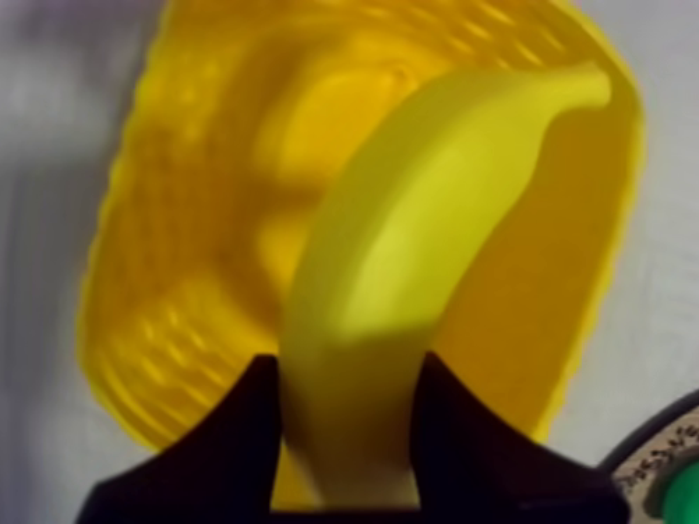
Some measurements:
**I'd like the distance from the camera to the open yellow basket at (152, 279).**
0.221 metres

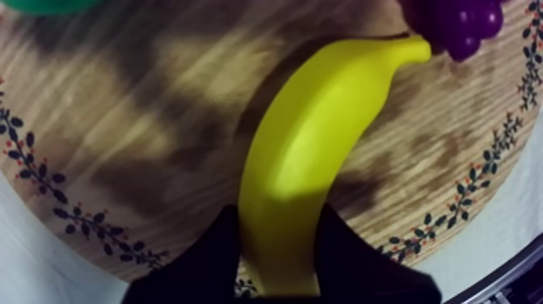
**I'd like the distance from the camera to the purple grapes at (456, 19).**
0.103 metres

